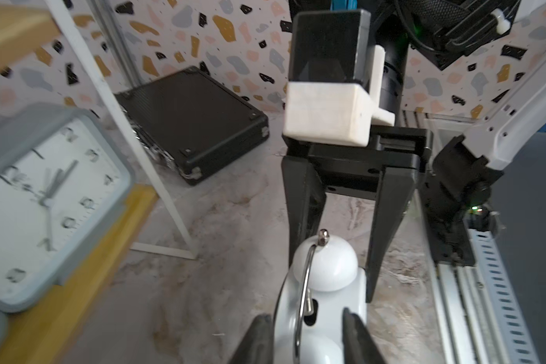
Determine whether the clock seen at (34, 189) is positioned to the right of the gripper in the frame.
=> nope
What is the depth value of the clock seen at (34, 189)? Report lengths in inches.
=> 8.1
